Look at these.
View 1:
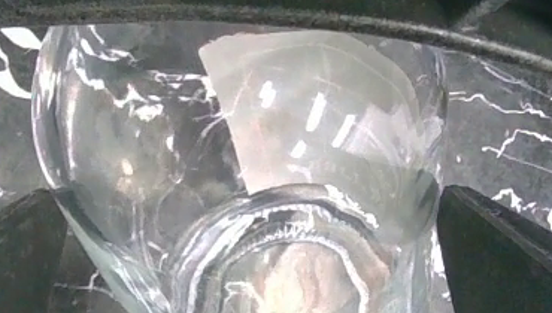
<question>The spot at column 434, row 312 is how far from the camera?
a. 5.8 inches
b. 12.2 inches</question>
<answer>b</answer>
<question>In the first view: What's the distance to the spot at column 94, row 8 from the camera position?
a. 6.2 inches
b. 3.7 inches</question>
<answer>b</answer>
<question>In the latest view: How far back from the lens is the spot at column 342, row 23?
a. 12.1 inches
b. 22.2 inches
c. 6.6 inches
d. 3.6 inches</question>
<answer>d</answer>
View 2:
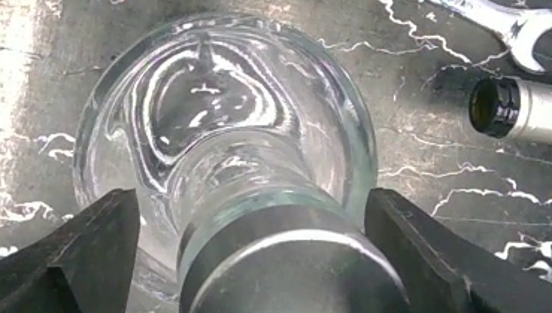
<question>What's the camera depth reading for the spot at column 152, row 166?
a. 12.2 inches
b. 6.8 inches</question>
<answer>b</answer>
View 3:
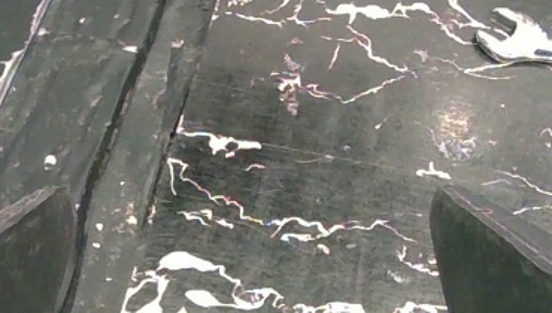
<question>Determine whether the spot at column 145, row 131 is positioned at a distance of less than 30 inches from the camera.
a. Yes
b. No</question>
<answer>a</answer>
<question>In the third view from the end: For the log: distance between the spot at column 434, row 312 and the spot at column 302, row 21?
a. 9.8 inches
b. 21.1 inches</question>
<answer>a</answer>
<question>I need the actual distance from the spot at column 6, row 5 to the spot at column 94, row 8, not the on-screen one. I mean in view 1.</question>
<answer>0.5 inches.</answer>
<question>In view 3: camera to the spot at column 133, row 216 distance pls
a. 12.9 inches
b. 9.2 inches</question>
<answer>a</answer>
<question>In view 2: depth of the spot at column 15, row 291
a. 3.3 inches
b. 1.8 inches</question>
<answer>a</answer>
